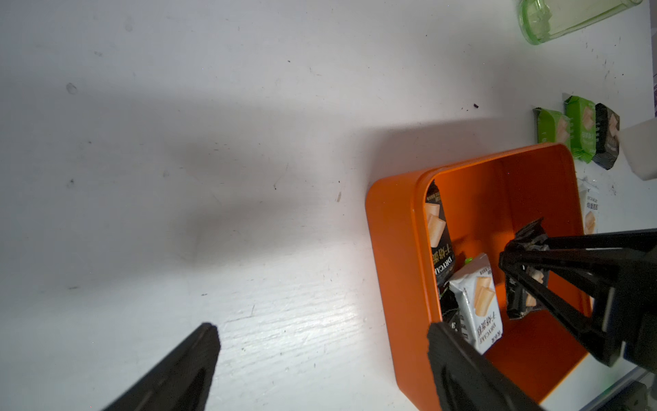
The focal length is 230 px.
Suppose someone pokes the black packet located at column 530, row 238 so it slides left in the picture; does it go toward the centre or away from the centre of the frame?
toward the centre

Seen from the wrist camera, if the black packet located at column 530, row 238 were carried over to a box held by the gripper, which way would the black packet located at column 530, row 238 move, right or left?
left

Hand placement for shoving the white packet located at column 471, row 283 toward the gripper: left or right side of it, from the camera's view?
right

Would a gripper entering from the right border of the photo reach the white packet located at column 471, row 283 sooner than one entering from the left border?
yes

